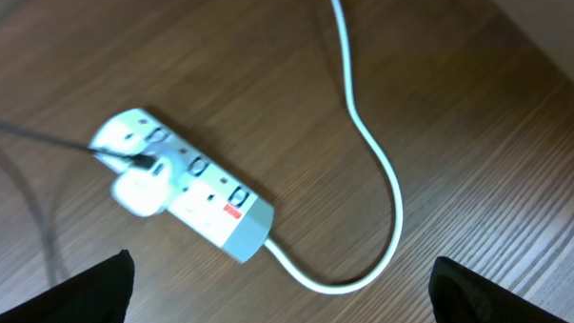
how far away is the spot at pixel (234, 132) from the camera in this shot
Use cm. 36.0 centimetres or so.
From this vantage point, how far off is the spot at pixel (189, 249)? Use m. 0.341 metres.
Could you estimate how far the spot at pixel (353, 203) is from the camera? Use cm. The spot at pixel (353, 203) sits about 36.3 centimetres away.
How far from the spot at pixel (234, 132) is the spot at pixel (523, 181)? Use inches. It's about 14.1 inches.
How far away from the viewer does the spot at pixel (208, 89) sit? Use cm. It's 36.5 centimetres away.
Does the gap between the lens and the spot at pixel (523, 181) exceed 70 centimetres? no
